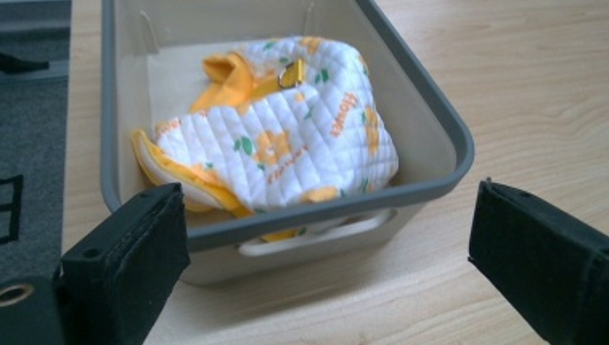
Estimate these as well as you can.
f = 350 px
Work out how far the point at 108,180 is from the camera's viewpoint. [inches]
5.9 inches
quick q: the point at 431,154 under 4.5 inches from the cam? Answer yes or no.
no
What's the z-distance of the point at 441,164 from the camera in inches?
8.6 inches
Is the point at 217,145 farther from the camera than the point at 161,109, or is it the other way around?
the point at 161,109
Give the depth of the point at 158,243 relative to the camera. [inches]
3.1 inches
what is distance of the point at 166,206 to the camera
[inches]
3.3 inches
Not the pixel distance, the real one: how far is the point at 108,180 from the point at 161,109 in inches?
6.2 inches
